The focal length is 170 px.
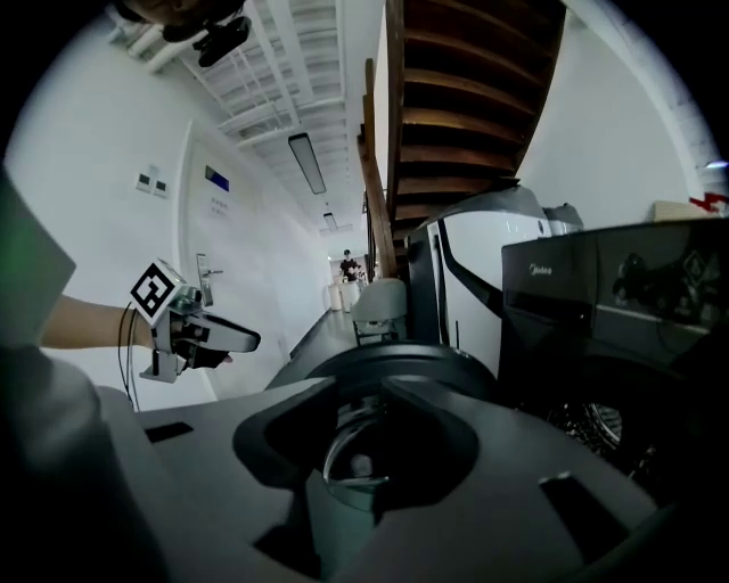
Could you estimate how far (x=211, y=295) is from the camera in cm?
91.9

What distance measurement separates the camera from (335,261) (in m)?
5.00

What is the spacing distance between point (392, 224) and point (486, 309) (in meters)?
1.34

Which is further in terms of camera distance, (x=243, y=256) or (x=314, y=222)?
(x=314, y=222)

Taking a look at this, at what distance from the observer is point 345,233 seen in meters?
4.89

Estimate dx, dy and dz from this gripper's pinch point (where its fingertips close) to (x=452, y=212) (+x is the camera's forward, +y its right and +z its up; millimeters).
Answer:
(481, 368, 374)

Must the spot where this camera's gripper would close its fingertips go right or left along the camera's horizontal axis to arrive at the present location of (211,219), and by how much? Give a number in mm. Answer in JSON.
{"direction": "left", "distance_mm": 1049}

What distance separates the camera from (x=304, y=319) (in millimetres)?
2695

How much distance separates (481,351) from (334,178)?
10.149ft

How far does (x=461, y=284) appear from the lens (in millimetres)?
598

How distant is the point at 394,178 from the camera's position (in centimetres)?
117.6

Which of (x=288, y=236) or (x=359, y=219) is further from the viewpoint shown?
(x=359, y=219)

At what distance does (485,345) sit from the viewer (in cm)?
52.6

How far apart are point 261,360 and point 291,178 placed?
257.0 centimetres

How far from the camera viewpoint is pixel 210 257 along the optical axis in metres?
0.93

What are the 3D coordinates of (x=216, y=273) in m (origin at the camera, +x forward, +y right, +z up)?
(0.988, -0.994, 0.143)

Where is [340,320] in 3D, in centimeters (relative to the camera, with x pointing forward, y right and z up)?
(354.9, -42.3, -54.9)

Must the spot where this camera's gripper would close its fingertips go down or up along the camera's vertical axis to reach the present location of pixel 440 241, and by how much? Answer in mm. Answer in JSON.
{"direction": "up", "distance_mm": 275}

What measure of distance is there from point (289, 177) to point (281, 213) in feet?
2.02

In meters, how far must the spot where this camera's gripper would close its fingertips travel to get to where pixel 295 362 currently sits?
2.04

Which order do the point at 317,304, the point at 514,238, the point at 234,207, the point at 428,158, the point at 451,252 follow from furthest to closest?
the point at 317,304
the point at 234,207
the point at 428,158
the point at 451,252
the point at 514,238

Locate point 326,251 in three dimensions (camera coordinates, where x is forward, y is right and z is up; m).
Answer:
(4.894, -0.993, 1.267)

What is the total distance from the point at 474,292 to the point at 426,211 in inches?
50.98

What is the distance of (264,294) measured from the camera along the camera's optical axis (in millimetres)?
1628

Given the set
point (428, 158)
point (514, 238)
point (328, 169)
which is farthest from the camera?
point (328, 169)

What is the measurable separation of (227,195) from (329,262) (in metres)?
3.86

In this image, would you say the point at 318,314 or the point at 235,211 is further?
the point at 318,314
